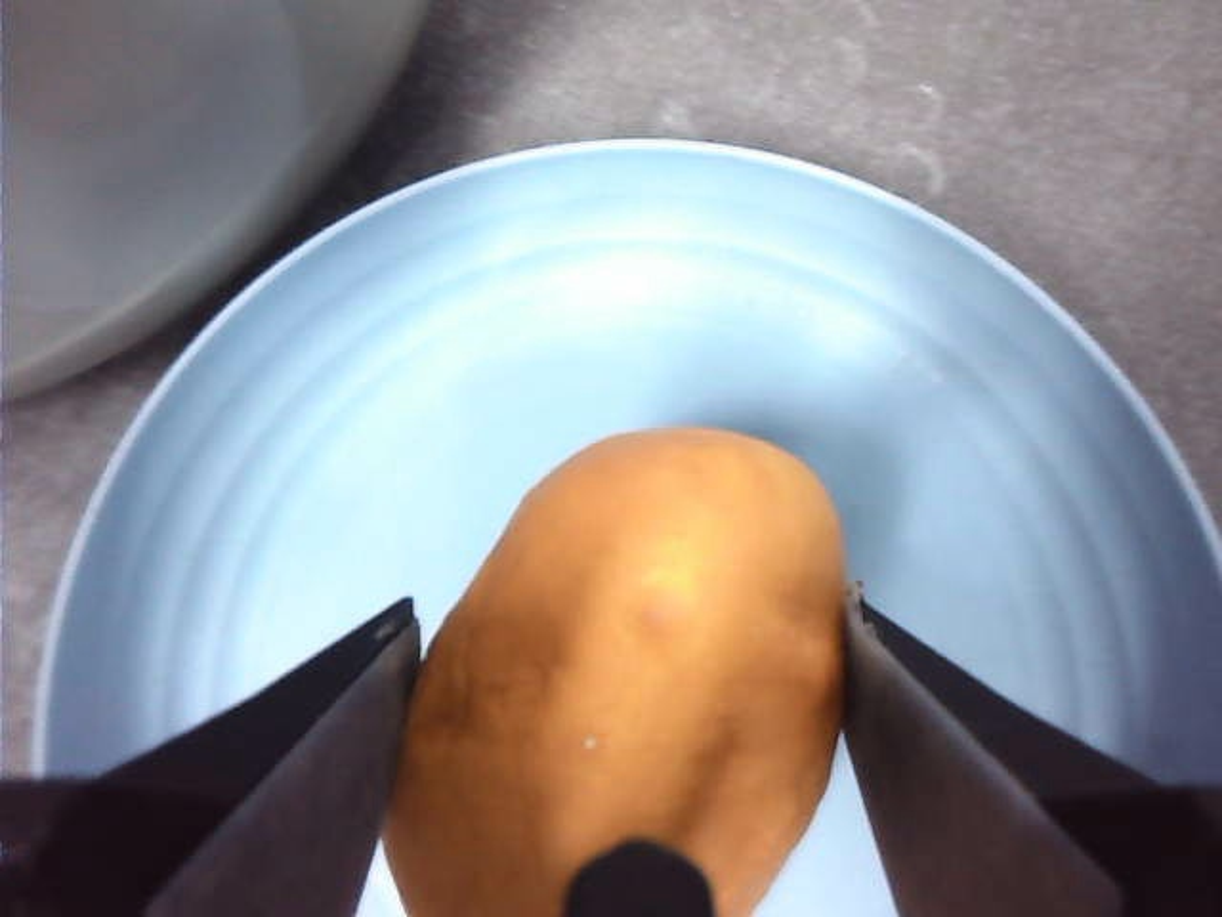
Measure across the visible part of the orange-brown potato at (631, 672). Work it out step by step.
Physical span ~ 5.7 cm
Edges: (421, 672), (841, 672)
Span in pixels = 841 - 421 = 420 px
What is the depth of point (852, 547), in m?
0.161
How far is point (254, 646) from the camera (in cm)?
16.7
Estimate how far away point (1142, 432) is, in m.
0.141
